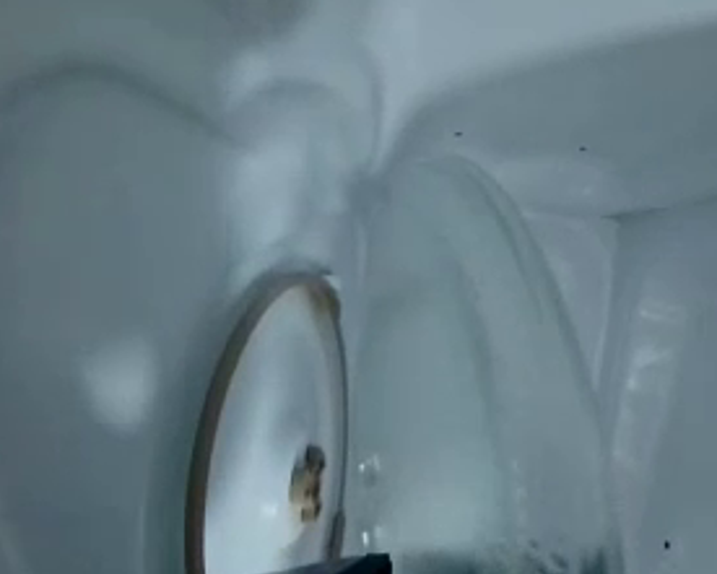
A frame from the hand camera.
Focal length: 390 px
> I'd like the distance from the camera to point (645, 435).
18.3 centimeters
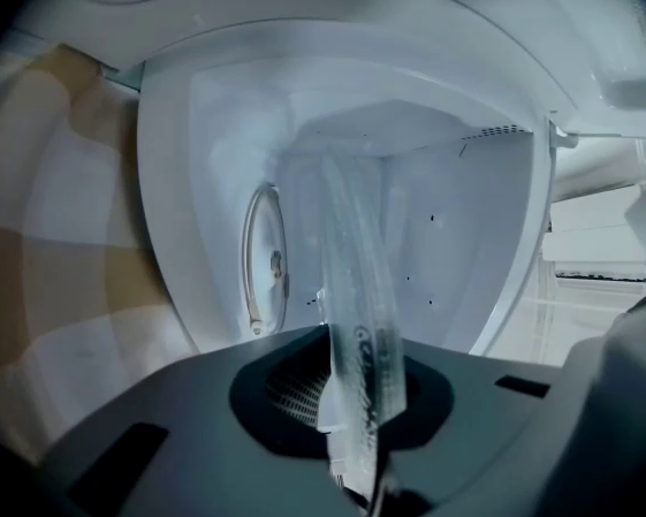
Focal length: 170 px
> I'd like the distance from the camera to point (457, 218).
13.6 centimeters
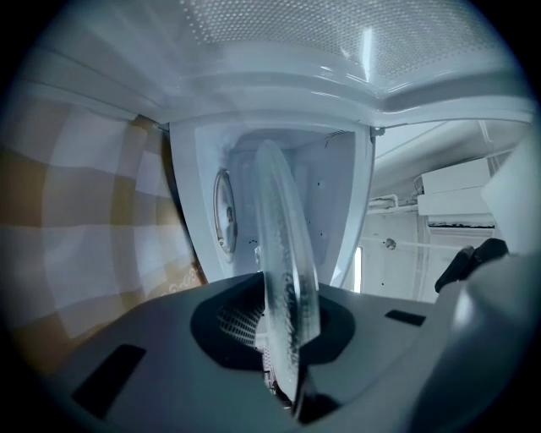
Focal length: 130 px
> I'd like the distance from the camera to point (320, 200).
24.3 centimeters
